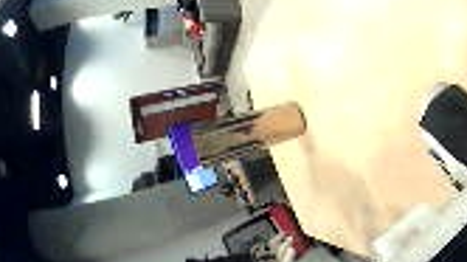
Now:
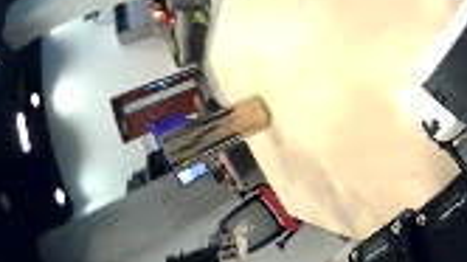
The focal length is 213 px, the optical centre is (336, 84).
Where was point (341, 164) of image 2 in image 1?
[382, 175]
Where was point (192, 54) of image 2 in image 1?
[217, 68]
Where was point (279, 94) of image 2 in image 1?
[321, 101]
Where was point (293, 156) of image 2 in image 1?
[326, 169]
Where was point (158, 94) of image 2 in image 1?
[178, 101]
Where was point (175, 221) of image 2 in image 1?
[178, 226]
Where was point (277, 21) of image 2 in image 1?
[329, 27]
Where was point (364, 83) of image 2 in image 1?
[420, 86]
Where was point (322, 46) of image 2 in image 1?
[377, 51]
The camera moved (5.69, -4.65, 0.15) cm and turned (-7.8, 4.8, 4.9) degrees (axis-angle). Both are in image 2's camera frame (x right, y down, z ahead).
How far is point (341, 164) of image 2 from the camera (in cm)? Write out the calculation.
In image 1: (382, 175)
Lens distortion: too large to triangulate
Estimated depth: about 41.3 cm
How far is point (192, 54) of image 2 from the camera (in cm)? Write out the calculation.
In image 1: (217, 68)
Lens distortion: too large to triangulate
Estimated depth: about 320.1 cm
